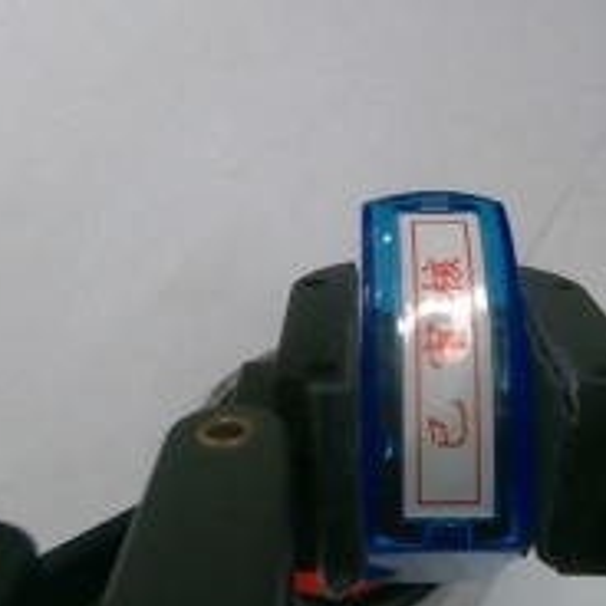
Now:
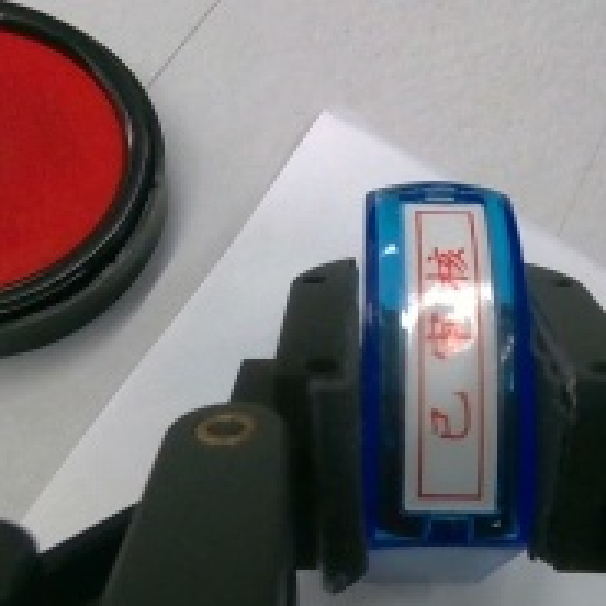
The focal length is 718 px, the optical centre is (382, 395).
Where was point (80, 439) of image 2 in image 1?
out of view
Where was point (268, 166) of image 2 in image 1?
hidden
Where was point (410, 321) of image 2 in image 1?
moved
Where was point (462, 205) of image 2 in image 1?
moved
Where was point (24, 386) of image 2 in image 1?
out of view
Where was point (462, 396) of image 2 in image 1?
moved
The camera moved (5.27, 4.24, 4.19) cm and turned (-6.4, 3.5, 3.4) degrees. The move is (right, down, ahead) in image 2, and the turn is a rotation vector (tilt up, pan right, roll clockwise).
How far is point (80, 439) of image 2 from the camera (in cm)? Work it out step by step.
Same point in image 1: out of view, so can't triangulate
Depth by eye ≈ 12.3 cm
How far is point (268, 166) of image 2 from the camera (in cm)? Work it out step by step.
Same point in image 1: hidden, so can't triangulate
Depth by eye ≈ 14.8 cm
